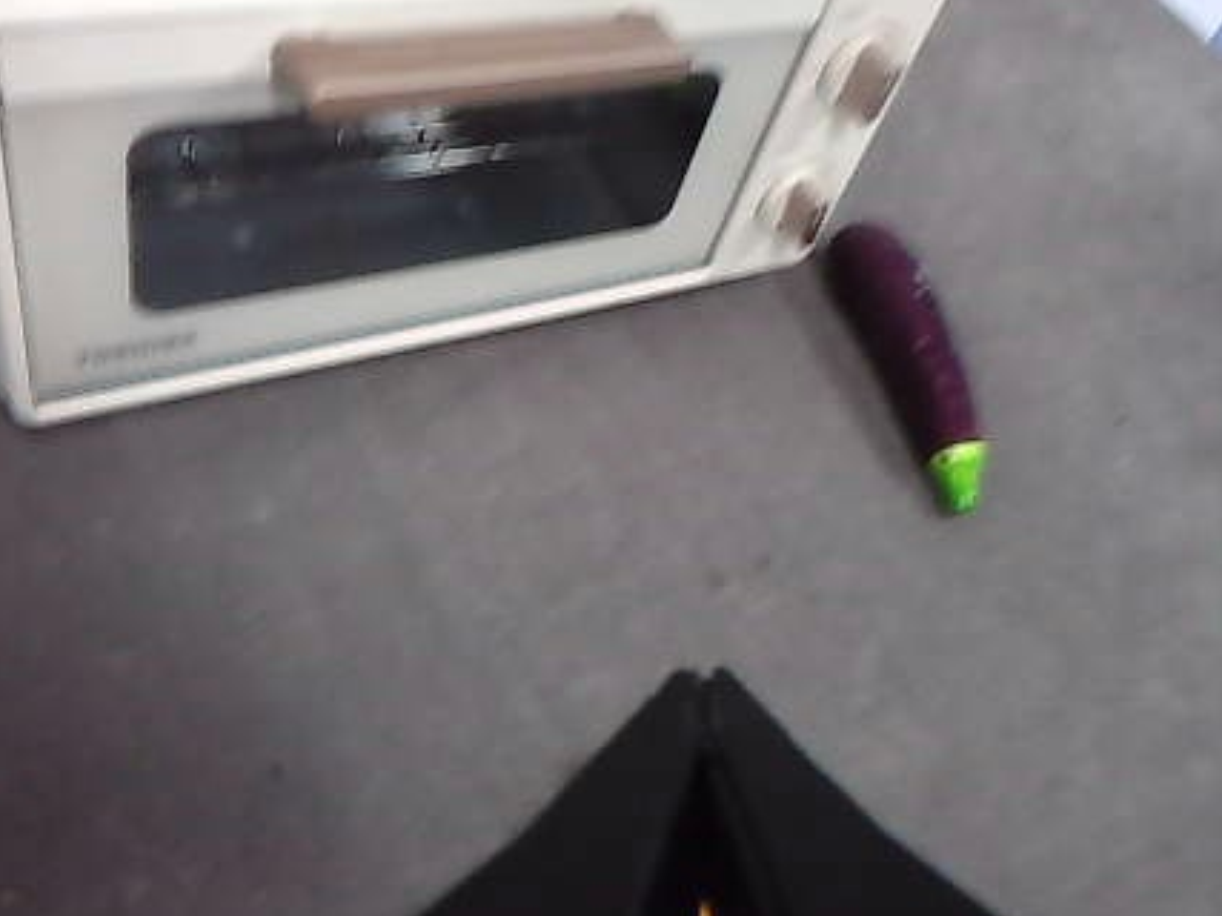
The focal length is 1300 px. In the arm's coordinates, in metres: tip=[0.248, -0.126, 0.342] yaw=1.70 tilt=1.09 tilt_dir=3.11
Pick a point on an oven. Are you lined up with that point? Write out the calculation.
Oven: pixel (379, 81)
Spot straight below the gripper: below the picture
Offset right in the picture ≈ -0.060 m
Offset up in the picture ≈ 0.269 m
Picture right, in the arm's axes = (cos(yaw), sin(yaw)) = (cos(1.70), sin(1.70)) = (-0.129, 0.992)
Picture up, in the arm's axes = (-sin(yaw), cos(yaw)) = (-0.992, -0.129)
Move = offset right × picture right + offset up × picture up = -0.060 × (-0.129, 0.992) + 0.269 × (-0.992, -0.129) = (-0.259, -0.094) m
Goal = tip + move = (0.248, -0.126) + (-0.259, -0.094) = (-0.011, -0.220) m
Length of the move = √((-0.259)² + (-0.094)²) = 0.276 m
Lined up (within 0.02 m)? 0.276 ≥ 0.02, so no
